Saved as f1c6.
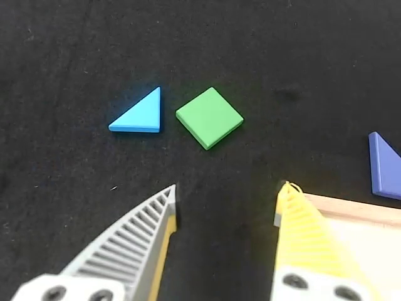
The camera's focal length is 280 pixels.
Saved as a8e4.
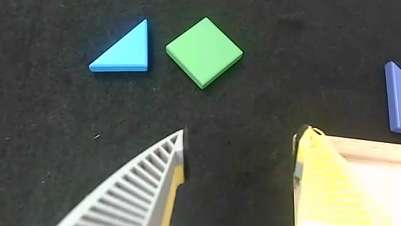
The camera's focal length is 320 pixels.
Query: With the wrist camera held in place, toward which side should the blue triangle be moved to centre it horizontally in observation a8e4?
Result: right
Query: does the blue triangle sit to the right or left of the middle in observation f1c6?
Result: right
